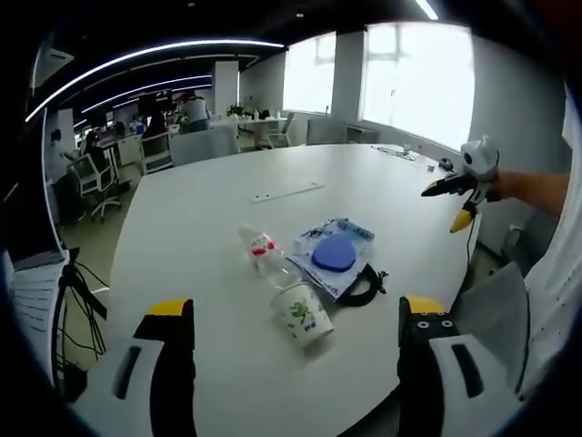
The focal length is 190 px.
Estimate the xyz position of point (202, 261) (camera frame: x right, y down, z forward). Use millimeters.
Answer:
(-199, 95, 364)

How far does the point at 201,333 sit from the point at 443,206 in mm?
925

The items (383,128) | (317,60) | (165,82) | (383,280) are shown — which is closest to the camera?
(383,280)

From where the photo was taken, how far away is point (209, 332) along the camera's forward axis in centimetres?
23.9

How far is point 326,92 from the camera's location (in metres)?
3.09

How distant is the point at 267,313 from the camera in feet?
0.93

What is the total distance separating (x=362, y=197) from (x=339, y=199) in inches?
3.85

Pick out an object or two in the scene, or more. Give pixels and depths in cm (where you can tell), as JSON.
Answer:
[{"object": "clear plastic bottle", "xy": [265, 252]}, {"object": "thin flat strip", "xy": [287, 192], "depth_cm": 64.9}, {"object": "large white round table", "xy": [227, 237], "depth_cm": 44.0}, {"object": "white paper cup", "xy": [303, 314], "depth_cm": 23.0}]

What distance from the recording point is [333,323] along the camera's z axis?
0.27 meters

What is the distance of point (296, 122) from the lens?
3912mm

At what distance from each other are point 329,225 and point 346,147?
1122 mm

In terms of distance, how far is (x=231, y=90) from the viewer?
4.60 meters

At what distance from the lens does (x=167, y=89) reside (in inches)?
81.88

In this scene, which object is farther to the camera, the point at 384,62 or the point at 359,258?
the point at 384,62

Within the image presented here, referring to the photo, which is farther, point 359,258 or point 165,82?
point 165,82

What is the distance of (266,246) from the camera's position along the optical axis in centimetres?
34.2

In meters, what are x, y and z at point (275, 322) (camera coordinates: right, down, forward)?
(-0.032, 0.167, 0.270)

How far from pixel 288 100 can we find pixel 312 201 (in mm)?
4417
